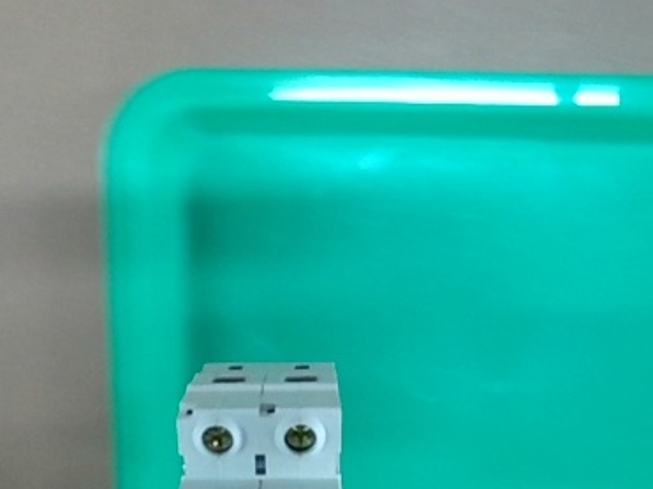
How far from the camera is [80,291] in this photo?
0.998 ft

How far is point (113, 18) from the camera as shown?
28.9 centimetres

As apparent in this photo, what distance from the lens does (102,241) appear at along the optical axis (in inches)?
11.86

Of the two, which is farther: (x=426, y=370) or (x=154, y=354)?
(x=426, y=370)

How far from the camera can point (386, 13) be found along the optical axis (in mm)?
289

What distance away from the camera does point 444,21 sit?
0.948 feet

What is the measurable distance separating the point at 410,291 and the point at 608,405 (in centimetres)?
10.5

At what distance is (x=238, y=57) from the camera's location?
0.955ft

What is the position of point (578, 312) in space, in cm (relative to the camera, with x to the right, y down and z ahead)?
(11.1, 3.0, 30.2)

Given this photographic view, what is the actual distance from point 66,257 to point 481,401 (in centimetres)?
19.9

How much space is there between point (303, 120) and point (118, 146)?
0.074m

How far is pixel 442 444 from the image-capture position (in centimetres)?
31.0

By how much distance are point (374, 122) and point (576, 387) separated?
0.150 meters

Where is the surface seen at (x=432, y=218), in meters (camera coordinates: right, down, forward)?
(0.045, -0.010, 0.298)

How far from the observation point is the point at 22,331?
0.307m

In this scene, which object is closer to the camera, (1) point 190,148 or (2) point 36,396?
(1) point 190,148

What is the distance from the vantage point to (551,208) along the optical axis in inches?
11.70

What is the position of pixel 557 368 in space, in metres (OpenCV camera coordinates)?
(0.104, 0.056, 0.306)

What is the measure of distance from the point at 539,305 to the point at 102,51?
217 millimetres

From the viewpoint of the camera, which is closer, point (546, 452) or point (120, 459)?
point (120, 459)

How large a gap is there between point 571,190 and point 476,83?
0.070m
